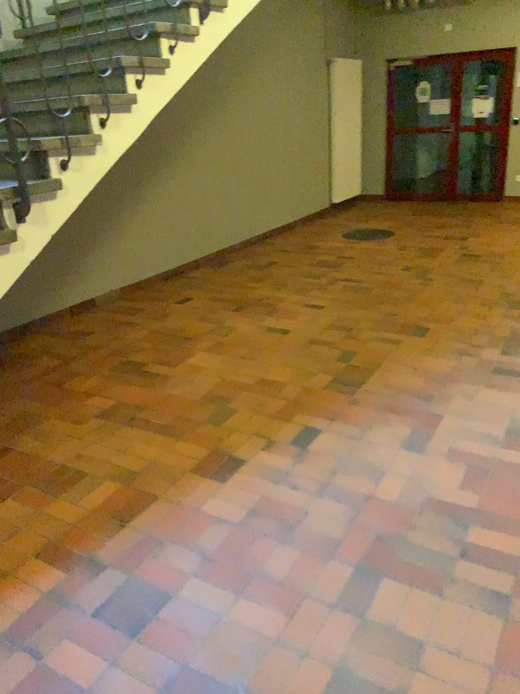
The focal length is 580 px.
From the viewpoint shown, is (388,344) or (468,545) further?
(388,344)

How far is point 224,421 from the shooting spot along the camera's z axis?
3153 mm

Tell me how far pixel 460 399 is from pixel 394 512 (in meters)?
1.08

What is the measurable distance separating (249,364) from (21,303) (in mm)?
1987

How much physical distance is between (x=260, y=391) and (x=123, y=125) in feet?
5.34

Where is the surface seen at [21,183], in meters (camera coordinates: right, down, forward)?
(-1.06, -0.73, 2.58)

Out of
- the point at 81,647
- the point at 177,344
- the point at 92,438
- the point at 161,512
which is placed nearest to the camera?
the point at 81,647

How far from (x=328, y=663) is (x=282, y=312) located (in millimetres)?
3204

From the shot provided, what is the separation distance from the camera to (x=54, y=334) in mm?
4586

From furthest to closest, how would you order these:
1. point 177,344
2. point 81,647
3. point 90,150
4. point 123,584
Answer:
point 177,344, point 90,150, point 123,584, point 81,647

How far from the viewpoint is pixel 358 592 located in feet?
6.57

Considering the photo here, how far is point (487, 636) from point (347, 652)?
438mm

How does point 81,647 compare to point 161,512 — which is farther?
point 161,512

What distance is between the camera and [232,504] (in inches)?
97.9

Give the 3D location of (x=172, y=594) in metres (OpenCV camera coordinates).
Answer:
(-0.30, 0.86, 2.03)

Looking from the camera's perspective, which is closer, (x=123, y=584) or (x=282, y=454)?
(x=123, y=584)

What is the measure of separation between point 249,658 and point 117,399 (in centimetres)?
197

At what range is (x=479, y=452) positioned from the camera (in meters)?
2.74

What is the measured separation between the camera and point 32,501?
257 cm

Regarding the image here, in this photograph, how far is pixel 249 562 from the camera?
2.16 metres

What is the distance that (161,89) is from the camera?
3.09 meters

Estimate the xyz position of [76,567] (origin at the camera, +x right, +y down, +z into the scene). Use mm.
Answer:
(-682, 818, 2177)

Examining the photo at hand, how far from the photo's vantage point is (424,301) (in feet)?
15.5
